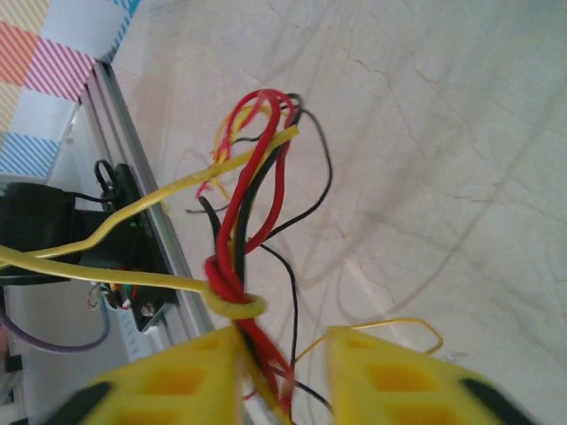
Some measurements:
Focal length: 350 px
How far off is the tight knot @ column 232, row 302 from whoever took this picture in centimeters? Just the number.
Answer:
8.7
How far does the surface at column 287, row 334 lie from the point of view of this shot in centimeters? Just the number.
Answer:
24.7
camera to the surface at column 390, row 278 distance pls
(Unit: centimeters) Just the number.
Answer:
20.1
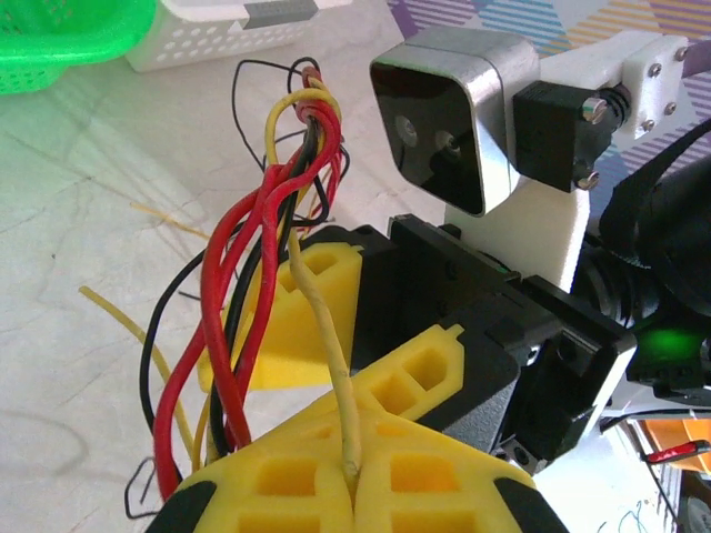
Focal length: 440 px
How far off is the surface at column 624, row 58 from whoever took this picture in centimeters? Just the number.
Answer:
10.1
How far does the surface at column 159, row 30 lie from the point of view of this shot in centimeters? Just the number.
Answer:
28.5
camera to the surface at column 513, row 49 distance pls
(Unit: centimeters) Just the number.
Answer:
9.9
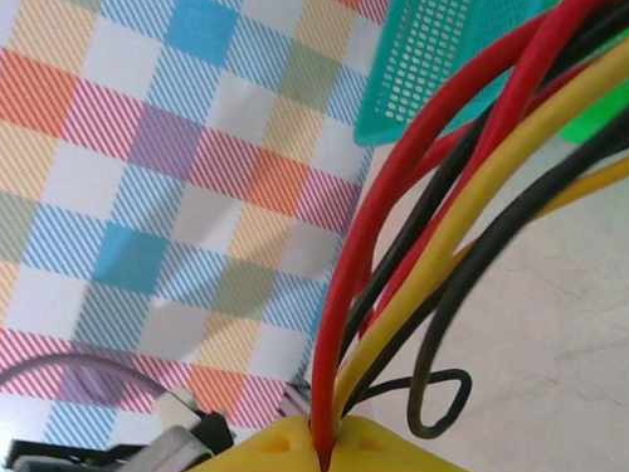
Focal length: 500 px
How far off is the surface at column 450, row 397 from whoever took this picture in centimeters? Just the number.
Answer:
47.0
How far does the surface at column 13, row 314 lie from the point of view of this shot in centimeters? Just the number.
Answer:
64.7
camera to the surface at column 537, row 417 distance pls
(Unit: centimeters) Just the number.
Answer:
38.0
